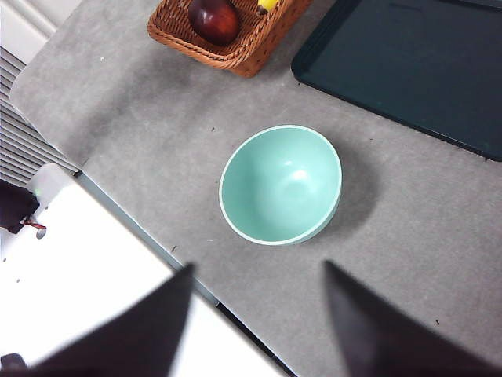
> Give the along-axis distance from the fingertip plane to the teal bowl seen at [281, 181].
Around 9.8 inches forward.
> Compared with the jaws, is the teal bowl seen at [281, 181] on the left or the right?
The answer is right.
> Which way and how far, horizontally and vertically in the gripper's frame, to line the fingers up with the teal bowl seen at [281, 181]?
It's 1.0 inches right and 2.3 inches down.
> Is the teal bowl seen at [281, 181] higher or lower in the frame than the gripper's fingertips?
In the frame, the teal bowl seen at [281, 181] appears higher than the gripper's fingertips.
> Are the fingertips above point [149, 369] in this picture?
Yes.
